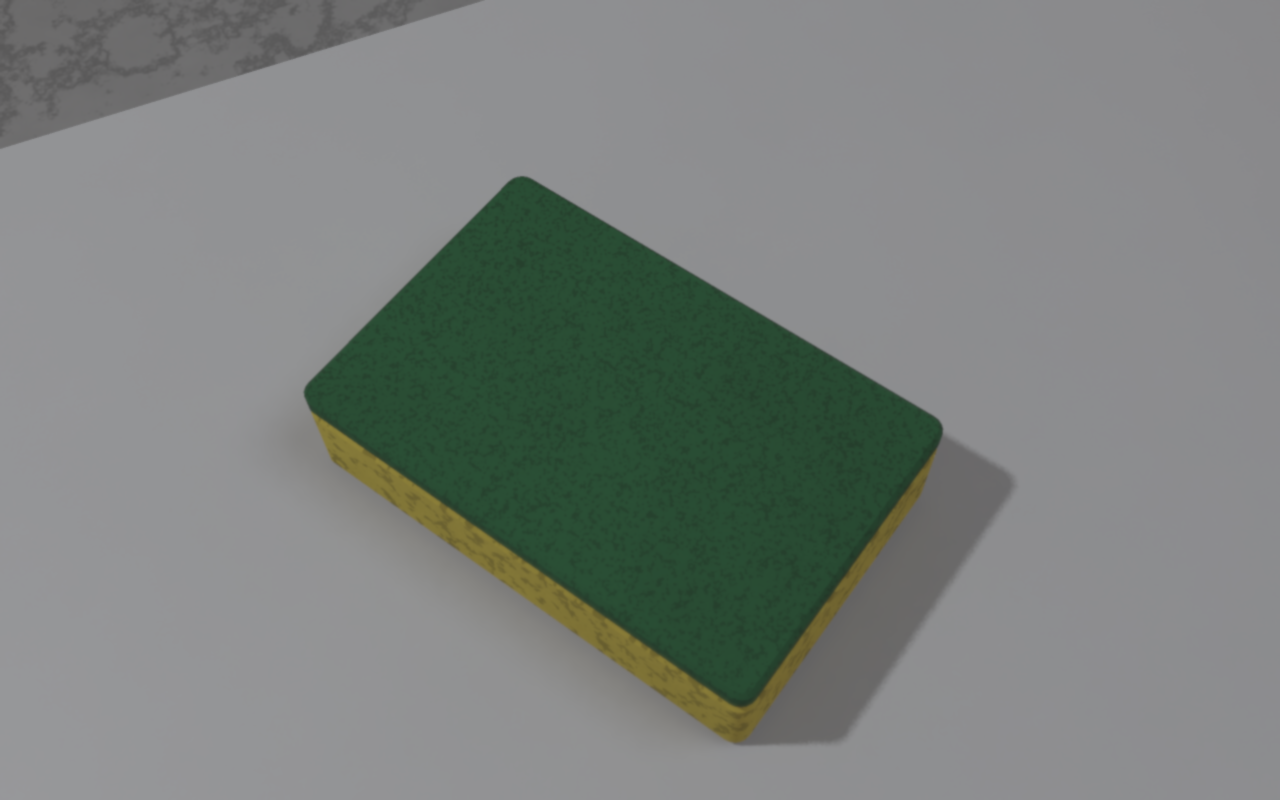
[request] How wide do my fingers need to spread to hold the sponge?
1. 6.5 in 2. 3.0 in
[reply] 2. 3.0 in
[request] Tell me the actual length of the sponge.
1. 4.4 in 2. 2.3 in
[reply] 1. 4.4 in
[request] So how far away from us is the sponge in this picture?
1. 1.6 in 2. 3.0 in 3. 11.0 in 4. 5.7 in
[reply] 3. 11.0 in
